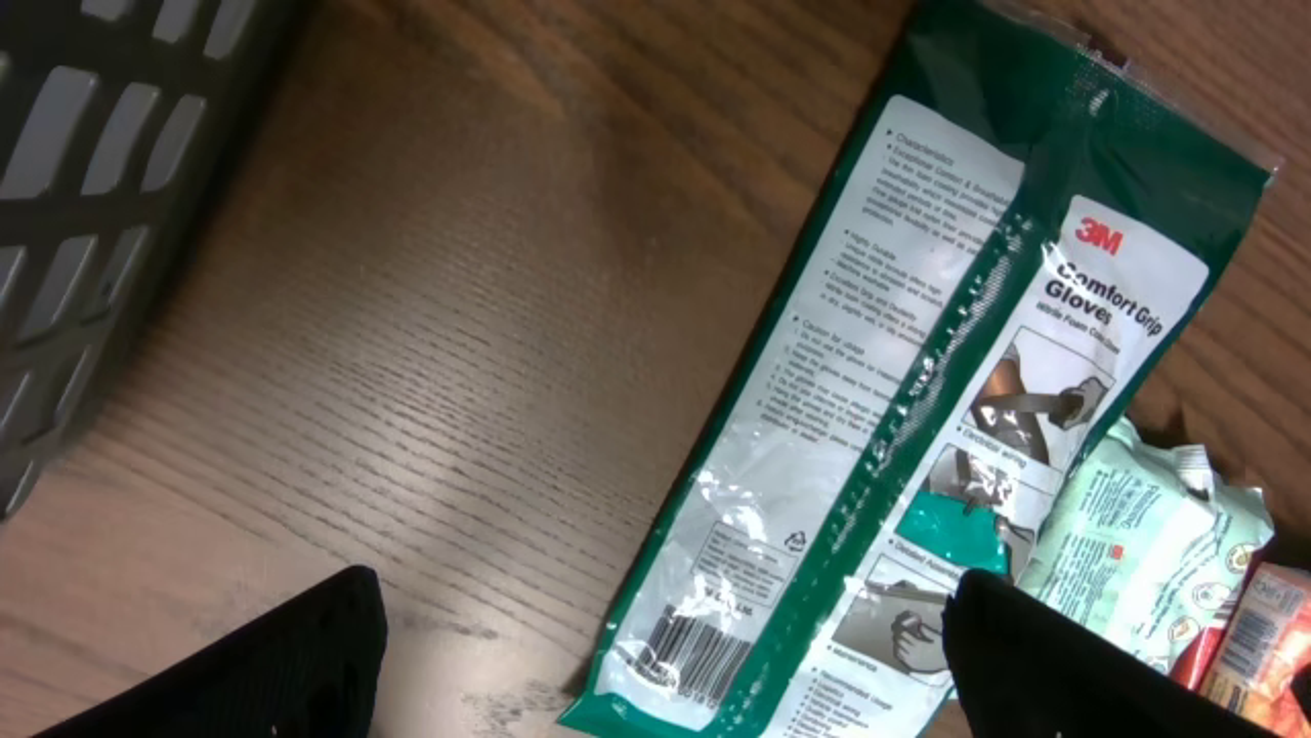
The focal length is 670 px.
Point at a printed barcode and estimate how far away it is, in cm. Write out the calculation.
Pixel: (693, 657)
Opposite edges: (648, 637), (731, 677)
Apparent size = √((731 - 648)² + (677 - 637)²) = 92 px
True size ≈ 3.6 cm
Distance = focal length × true size / apparent size = 670 × 3.6 / 92 = 26.2 cm
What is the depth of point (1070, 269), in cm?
22.1
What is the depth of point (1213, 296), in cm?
25.3
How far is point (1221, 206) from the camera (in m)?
0.222
